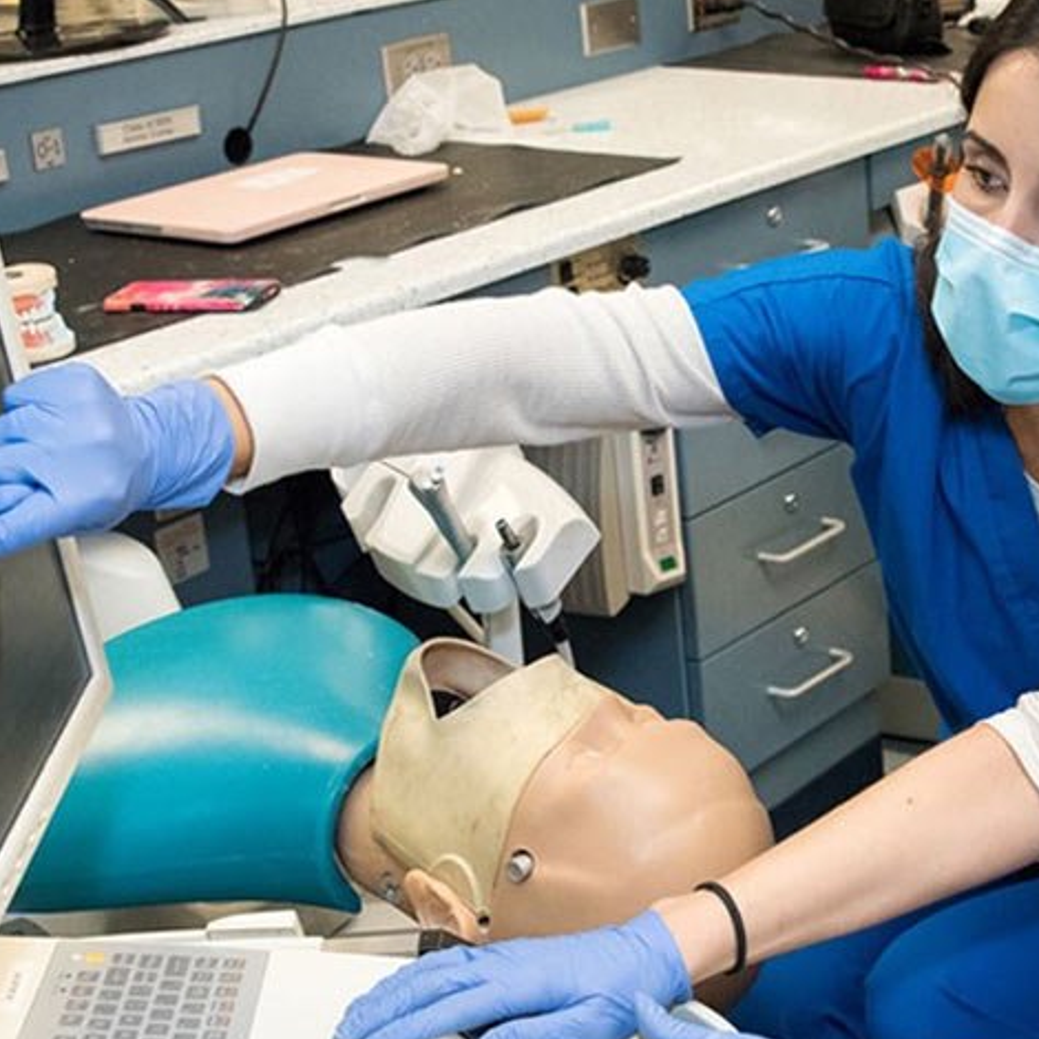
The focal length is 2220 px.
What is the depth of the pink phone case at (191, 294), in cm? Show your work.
Edge pixels: (105, 297), (276, 296)
Real size ~ 15.1 cm
Apparent size = sqrt((276 - 105)**2 + (297 - 296)**2) = 171 px
Distance from the camera = focal length * real size / apparent size = 2220 * 15.1 / 171 = 196.0 cm
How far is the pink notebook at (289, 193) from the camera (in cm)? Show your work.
Edge pixels: (80, 219), (451, 169)
Real size ~ 38.5 cm
Apparent size = sqrt((451 - 80)**2 + (219 - 169)**2) = 374 px
Distance from the camera = focal length * real size / apparent size = 2220 * 38.5 / 374 = 228.5 cm
